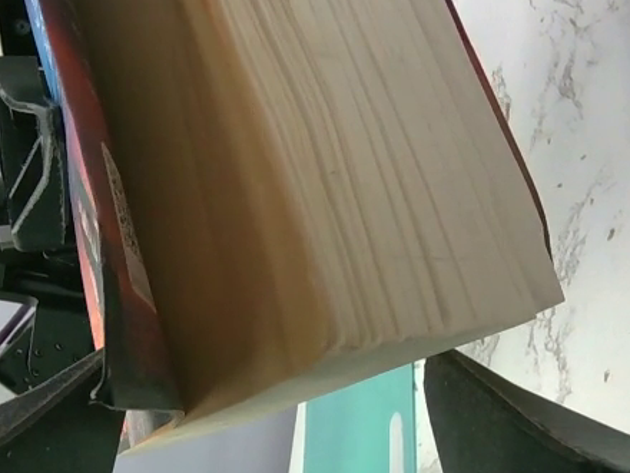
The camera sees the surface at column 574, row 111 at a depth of 374 mm.
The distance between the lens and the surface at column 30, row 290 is 340 mm.
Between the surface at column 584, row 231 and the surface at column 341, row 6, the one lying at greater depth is the surface at column 584, row 231.
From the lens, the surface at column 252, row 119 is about 87 mm away.
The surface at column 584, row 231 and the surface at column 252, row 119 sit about 306 mm from each other.
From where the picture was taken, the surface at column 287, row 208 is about 83 mm away.
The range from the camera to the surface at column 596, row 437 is 85 mm.
